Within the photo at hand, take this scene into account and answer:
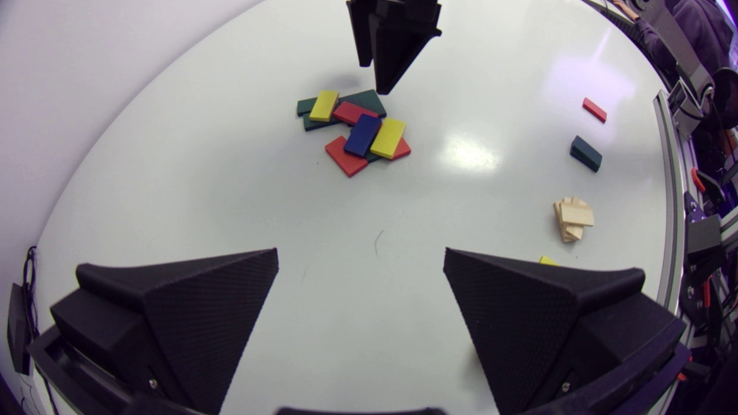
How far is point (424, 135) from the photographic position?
256 millimetres

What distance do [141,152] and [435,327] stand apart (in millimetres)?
430

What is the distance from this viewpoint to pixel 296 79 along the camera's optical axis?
1.016 feet

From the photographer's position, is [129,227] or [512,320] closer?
[512,320]

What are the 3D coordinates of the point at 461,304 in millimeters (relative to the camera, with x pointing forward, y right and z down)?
(95, 36, 38)

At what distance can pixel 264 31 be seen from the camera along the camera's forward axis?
38.5 centimetres

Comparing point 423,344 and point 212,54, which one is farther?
point 212,54

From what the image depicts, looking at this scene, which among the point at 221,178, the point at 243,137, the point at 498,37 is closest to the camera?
the point at 221,178

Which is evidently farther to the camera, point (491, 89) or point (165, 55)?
point (165, 55)

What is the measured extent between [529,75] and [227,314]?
15.97 inches

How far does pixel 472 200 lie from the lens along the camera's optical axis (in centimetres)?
22.4

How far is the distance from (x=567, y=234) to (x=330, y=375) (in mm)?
228

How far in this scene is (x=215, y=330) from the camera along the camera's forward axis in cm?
6.2

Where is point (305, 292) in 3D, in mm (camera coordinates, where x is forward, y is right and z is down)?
(202, -49, 67)

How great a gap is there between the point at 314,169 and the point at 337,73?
0.144 m

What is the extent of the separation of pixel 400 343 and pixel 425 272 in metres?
0.058

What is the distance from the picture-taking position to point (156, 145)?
0.289 metres

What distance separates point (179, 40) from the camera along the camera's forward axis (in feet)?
1.302

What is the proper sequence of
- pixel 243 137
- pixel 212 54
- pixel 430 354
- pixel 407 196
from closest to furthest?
pixel 430 354
pixel 407 196
pixel 243 137
pixel 212 54

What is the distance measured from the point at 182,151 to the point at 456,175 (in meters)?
0.320

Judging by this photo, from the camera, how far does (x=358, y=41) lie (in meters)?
0.255

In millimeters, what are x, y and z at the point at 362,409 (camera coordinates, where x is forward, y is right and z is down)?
(161, -3, 152)

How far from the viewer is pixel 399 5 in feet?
0.473
